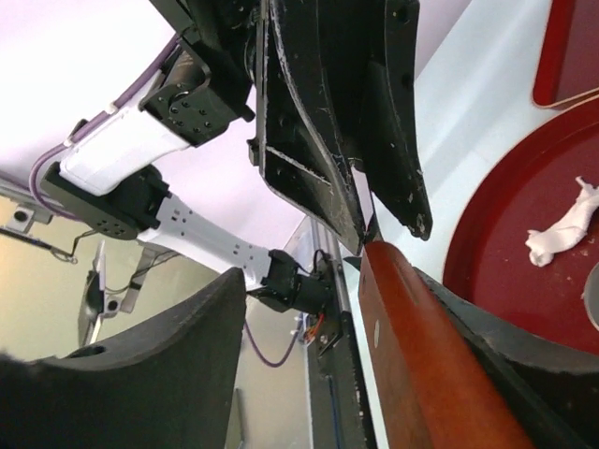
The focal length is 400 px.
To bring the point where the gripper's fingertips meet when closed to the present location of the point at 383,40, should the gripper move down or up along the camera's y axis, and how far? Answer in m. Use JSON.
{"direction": "up", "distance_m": 0.110}

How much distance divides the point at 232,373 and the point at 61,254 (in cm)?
105.9

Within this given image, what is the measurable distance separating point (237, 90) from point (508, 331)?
27.3cm

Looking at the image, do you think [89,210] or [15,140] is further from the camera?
[15,140]

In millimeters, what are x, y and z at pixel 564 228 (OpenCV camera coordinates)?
(235, 4, 339)

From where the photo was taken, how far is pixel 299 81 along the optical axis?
0.185 meters

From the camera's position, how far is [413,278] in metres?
0.106

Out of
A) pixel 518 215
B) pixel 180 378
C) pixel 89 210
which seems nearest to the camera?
pixel 180 378

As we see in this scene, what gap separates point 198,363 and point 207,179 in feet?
2.846

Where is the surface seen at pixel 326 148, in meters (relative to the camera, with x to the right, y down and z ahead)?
(0.013, -0.035, 0.185)

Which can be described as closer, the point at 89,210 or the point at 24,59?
the point at 89,210

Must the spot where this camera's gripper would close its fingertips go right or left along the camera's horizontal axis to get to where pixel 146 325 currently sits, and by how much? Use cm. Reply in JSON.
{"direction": "left", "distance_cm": 4.3}

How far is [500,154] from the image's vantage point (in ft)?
1.522

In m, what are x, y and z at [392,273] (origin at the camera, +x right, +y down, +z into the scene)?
(0.025, 0.013, 0.108)

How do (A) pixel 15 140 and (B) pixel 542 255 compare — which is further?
(A) pixel 15 140

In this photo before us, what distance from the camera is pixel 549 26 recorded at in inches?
17.28

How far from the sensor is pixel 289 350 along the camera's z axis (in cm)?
74.4

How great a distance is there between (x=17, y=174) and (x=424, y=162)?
849mm

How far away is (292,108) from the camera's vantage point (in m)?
0.205

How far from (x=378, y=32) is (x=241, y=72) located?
0.134m

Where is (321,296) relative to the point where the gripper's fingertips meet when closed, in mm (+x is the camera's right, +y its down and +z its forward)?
(30, 107, 552)

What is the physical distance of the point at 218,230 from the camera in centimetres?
61.5

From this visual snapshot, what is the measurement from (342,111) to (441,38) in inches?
25.36

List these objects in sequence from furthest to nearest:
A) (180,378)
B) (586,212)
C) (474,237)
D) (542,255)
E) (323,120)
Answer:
(474,237)
(542,255)
(586,212)
(323,120)
(180,378)

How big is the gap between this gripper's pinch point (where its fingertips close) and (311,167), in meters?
0.074

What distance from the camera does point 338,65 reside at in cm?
21.3

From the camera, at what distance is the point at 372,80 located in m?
0.214
